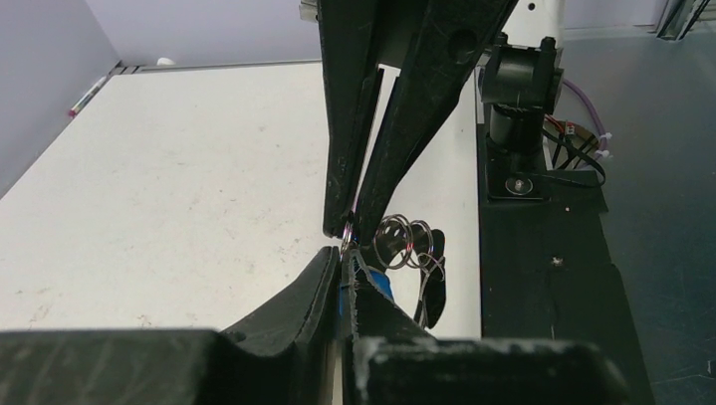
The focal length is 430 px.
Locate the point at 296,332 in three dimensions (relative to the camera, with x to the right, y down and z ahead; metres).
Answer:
(-0.011, 0.023, 0.076)

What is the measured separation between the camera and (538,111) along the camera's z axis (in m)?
0.469

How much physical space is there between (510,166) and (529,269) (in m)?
0.144

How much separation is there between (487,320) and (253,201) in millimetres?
325

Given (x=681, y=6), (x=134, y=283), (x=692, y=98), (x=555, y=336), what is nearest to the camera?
(x=555, y=336)

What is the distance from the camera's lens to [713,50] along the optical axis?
0.638 m

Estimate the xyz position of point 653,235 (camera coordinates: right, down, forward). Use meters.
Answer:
(0.307, 0.034, 0.445)

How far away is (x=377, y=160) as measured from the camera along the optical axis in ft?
0.465

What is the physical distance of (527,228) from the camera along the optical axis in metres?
0.470

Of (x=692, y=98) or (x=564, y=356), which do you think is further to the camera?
(x=692, y=98)

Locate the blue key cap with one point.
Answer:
(383, 283)

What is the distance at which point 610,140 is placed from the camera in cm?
54.4

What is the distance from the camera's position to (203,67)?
842mm

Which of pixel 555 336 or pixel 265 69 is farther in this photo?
pixel 265 69

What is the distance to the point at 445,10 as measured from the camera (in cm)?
11.4

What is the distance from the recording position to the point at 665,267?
41.9cm

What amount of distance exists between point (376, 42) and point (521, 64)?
0.358 m

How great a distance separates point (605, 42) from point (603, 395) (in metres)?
0.809
